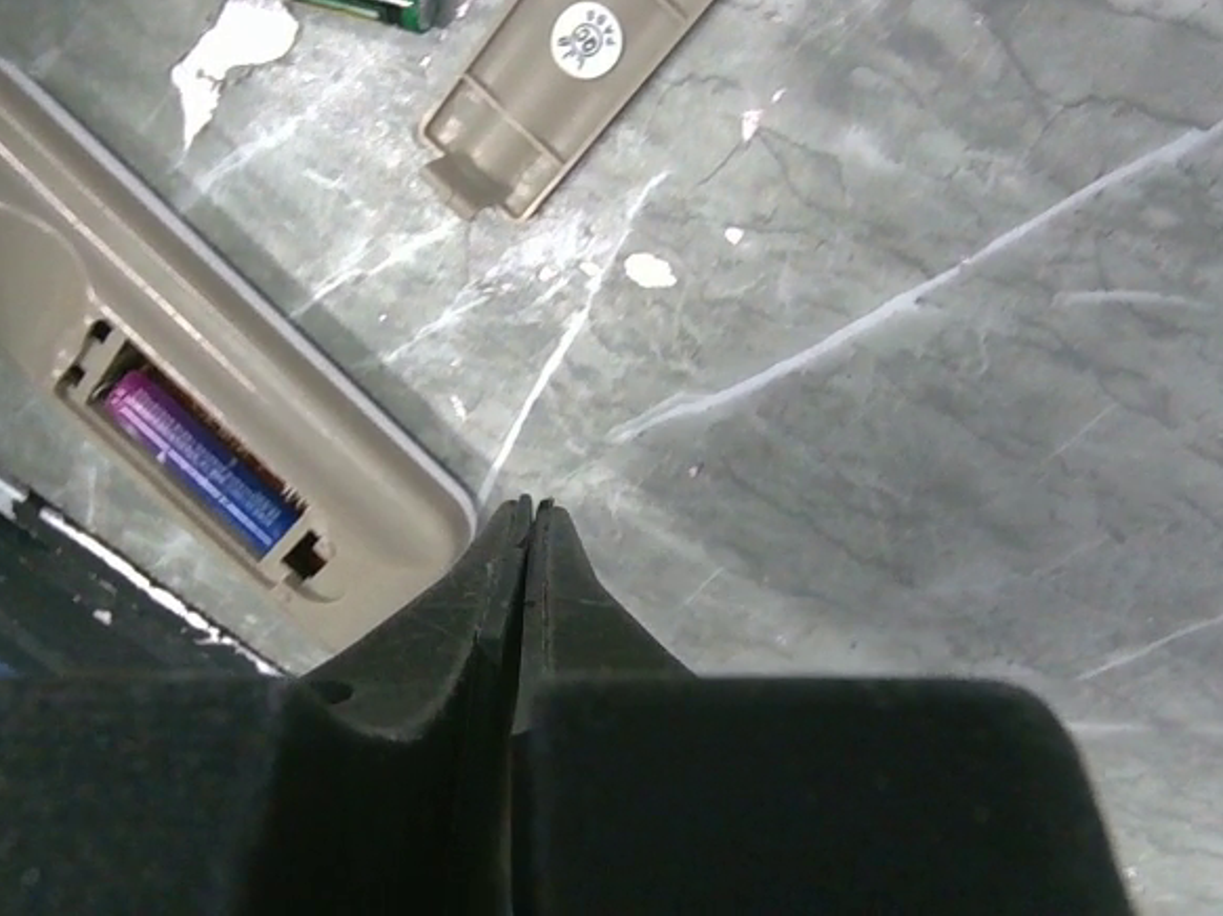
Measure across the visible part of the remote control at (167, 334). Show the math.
Physical size: about 4.2 cm
Edge pixels: (86, 423), (231, 265)
Apparent size = sqrt((231 - 86)^2 + (423 - 265)^2) = 214 px
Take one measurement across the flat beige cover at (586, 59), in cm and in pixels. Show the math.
Physical size: about 2.3 cm
Edge pixels: (516, 1), (631, 97)
Apparent size = sqrt((631 - 516)^2 + (97 - 1)^2) = 150 px
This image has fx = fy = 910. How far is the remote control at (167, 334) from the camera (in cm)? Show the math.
Depth = focal length * physical size / apparent size = 910 * 4.2 / 214 = 17.9 cm
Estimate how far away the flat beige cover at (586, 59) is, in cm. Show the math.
Depth = focal length * physical size / apparent size = 910 * 2.3 / 150 = 14.0 cm
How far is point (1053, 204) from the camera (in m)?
0.133
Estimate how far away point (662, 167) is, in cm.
14.7
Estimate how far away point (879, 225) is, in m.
0.141
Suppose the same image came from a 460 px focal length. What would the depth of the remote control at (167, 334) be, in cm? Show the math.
Depth = focal length * physical size / apparent size = 460 * 4.2 / 214 = 9.0 cm
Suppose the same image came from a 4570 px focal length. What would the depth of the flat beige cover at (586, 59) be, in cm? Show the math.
Depth = focal length * physical size / apparent size = 4570 * 2.3 / 150 = 70.1 cm
